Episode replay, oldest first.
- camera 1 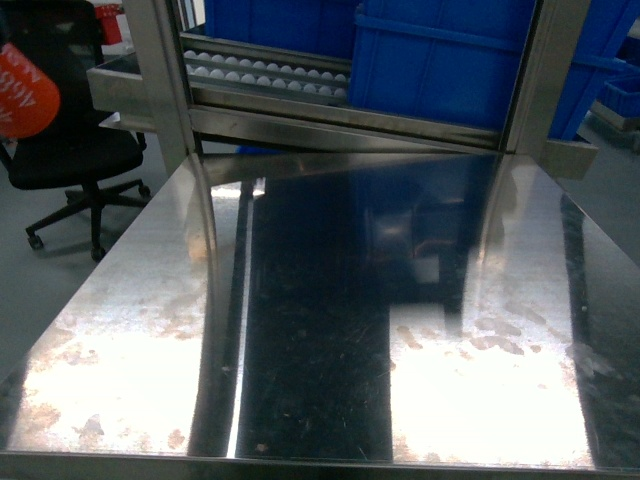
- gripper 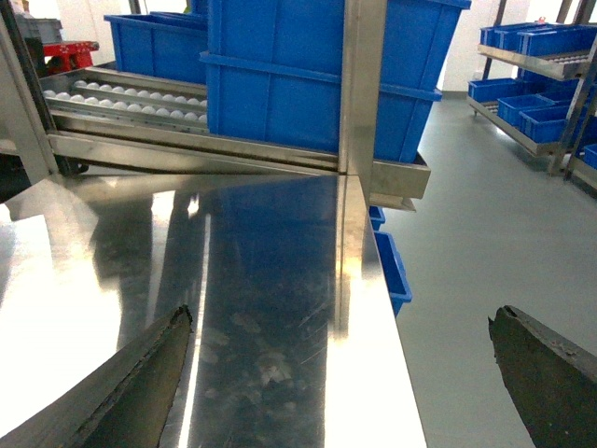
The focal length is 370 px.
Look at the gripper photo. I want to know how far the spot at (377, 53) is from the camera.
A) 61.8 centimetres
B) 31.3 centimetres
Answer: A
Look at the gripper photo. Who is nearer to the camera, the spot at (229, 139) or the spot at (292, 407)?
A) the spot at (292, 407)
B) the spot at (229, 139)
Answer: A
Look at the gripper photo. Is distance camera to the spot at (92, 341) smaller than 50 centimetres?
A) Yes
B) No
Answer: A
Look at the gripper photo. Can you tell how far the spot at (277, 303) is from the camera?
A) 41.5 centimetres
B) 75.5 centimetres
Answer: A
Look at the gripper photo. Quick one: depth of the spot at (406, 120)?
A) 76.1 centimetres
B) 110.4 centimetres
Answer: A
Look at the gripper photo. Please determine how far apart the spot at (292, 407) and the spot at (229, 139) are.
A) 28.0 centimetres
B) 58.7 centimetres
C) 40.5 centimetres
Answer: B
